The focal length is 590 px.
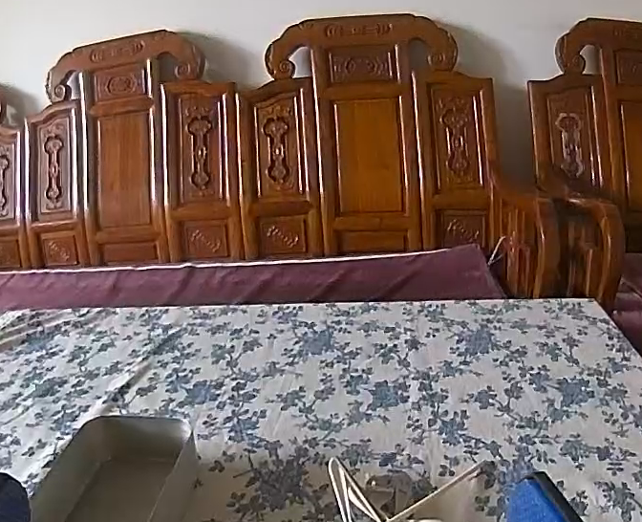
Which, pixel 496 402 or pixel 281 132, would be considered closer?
pixel 496 402

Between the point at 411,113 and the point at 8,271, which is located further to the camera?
the point at 8,271

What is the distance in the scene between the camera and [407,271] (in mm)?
1388

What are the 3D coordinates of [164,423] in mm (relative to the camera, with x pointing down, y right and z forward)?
(161, -156, 559)

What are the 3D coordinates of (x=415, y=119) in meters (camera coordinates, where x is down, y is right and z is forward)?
(-0.377, 0.253, 1.529)

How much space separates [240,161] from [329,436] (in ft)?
3.68

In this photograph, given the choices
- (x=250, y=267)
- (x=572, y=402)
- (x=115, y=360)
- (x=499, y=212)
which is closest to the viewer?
(x=572, y=402)

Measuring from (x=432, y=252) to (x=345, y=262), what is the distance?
0.23m

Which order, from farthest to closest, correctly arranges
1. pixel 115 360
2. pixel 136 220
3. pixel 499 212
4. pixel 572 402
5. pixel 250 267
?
1. pixel 136 220
2. pixel 250 267
3. pixel 499 212
4. pixel 115 360
5. pixel 572 402

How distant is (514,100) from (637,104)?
361 millimetres

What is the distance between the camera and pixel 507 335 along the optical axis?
0.81 m

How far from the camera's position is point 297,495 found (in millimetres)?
517

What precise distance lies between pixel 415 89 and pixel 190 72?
0.63 metres

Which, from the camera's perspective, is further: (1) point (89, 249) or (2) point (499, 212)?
(1) point (89, 249)

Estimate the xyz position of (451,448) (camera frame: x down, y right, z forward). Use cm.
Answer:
(18.9, 13.6, 57.0)

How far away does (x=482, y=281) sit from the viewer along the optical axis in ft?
4.27

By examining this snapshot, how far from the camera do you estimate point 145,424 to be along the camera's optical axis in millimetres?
563

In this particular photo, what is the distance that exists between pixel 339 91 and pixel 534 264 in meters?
0.74

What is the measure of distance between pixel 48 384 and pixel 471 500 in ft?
1.89

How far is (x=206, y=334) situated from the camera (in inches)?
34.53

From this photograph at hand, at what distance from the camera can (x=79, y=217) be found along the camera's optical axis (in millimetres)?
1675

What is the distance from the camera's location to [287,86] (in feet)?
5.17

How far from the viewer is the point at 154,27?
5.279 ft
